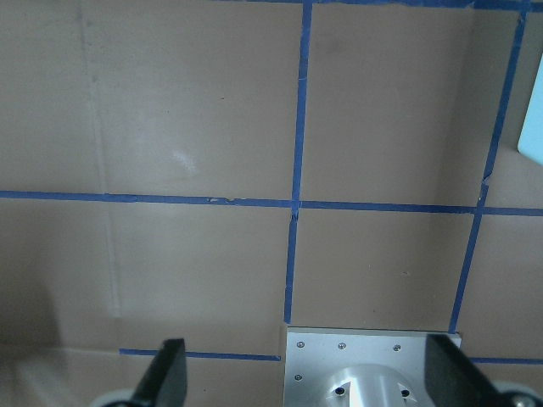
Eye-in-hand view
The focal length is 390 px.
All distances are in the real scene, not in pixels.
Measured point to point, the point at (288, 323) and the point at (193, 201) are 22 centimetres apart.
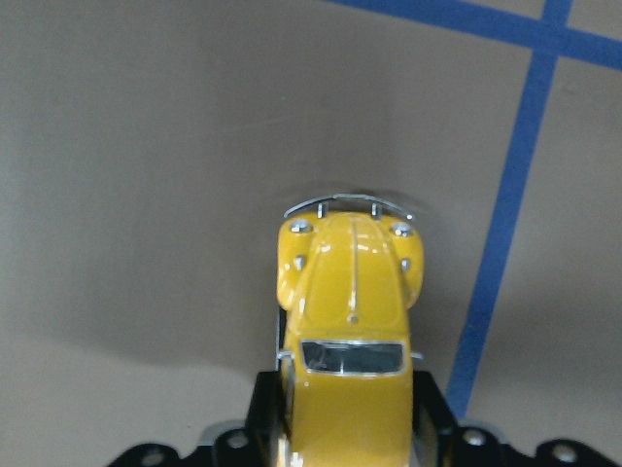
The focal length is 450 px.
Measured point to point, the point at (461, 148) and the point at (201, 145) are 9 centimetres apart.
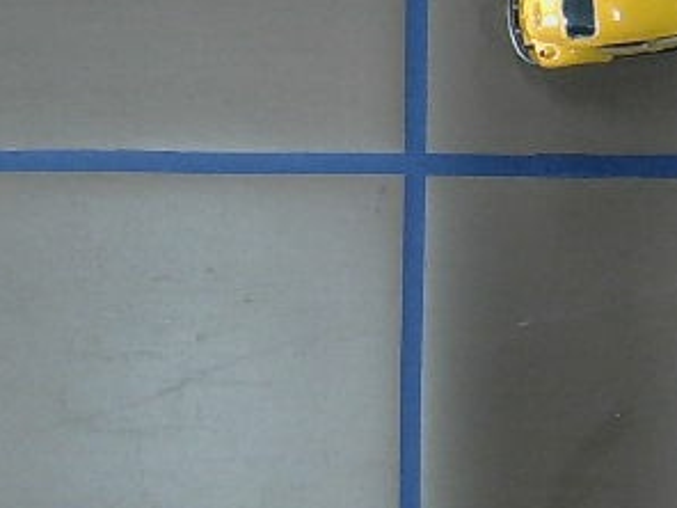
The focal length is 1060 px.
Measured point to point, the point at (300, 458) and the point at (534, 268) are 14 centimetres apart.
